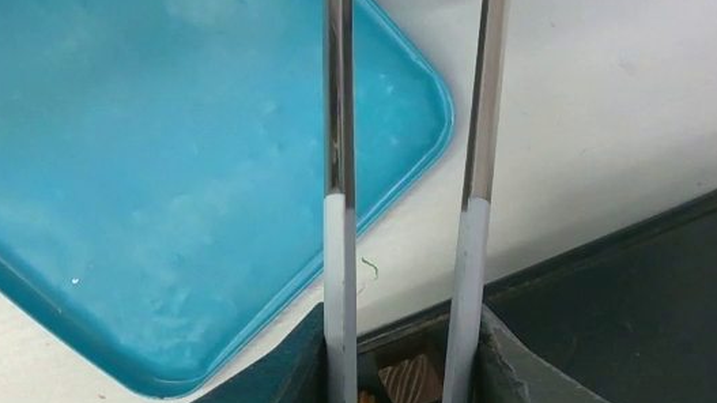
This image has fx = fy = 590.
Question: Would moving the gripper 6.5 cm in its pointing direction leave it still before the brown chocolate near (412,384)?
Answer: No

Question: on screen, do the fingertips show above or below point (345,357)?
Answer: Above

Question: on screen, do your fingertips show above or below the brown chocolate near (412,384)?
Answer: Above

